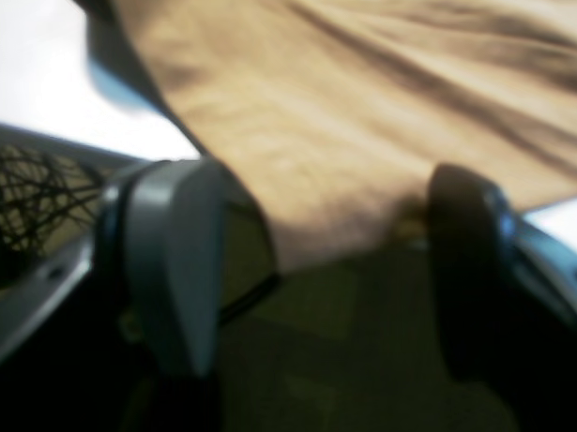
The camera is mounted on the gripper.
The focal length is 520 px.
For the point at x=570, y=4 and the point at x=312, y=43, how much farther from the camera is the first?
1.2 inches

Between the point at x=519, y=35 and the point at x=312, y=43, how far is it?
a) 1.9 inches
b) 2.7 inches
b

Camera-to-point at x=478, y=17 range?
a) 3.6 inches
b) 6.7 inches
b

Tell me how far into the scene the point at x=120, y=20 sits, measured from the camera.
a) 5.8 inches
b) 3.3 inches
a

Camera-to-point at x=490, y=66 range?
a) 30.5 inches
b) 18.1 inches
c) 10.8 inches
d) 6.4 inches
d

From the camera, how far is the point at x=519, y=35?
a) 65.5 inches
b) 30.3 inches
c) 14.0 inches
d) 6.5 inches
d

